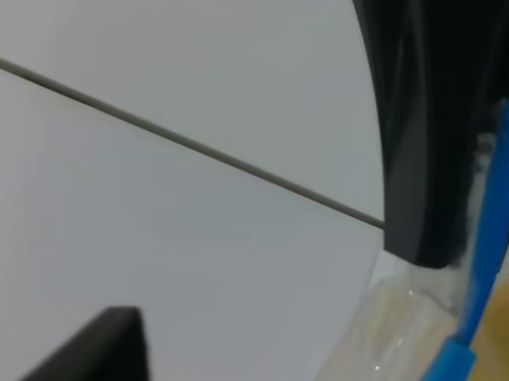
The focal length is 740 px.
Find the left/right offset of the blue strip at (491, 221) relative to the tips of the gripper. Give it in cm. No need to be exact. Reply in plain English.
The side-to-side move that centers the gripper on the blue strip at (491, 221) is 3 centimetres to the right.
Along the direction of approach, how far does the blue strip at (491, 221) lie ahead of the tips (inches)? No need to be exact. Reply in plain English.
The axial distance from the jaws to the blue strip at (491, 221) is 1 inch.
